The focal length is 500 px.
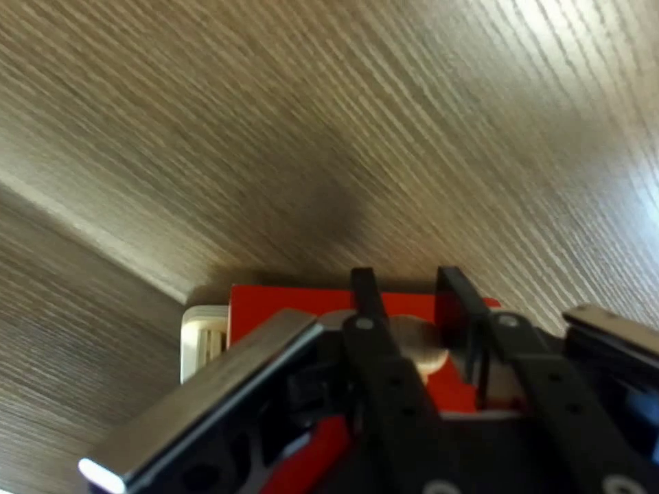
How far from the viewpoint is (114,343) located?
0.753 ft

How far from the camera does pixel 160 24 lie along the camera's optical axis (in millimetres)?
159

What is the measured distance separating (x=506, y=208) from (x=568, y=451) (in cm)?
14.6

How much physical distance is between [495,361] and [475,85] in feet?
0.35

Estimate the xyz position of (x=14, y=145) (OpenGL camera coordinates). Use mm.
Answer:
(-110, 35, -175)

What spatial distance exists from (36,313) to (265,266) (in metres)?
0.10

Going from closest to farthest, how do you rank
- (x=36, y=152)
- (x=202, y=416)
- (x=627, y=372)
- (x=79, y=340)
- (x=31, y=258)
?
1. (x=202, y=416)
2. (x=627, y=372)
3. (x=36, y=152)
4. (x=31, y=258)
5. (x=79, y=340)

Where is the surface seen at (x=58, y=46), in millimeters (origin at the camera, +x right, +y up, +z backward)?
(-86, 64, -160)

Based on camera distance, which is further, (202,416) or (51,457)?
(51,457)

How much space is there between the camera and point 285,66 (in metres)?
0.17

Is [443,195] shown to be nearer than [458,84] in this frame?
No

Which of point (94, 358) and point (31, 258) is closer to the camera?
point (31, 258)

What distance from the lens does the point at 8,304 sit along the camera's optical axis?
0.21 metres

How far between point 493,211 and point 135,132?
144 millimetres

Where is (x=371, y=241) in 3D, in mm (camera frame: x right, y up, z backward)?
(18, 2, -213)

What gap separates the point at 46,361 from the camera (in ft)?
0.76

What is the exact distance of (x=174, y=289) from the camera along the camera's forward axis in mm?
216

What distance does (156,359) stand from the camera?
9.36 inches

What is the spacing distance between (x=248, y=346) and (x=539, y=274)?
0.16 metres

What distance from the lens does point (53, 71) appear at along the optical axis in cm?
16.3

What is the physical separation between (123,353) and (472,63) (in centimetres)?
19.3

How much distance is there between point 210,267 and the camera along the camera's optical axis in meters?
0.21

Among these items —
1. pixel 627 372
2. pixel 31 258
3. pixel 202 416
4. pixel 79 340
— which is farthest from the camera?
pixel 79 340
